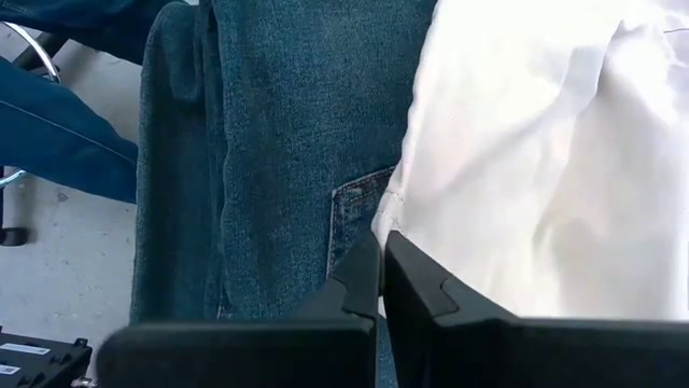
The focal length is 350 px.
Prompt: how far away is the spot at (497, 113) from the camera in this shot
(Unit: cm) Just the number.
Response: 16.0

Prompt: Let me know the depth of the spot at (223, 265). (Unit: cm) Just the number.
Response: 17.1

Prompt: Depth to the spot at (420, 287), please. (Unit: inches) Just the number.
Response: 2.8

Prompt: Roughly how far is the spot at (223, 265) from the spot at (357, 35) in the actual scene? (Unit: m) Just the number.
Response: 0.137

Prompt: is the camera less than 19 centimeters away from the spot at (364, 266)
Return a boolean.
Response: True

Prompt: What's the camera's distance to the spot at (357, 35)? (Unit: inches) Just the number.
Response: 7.2

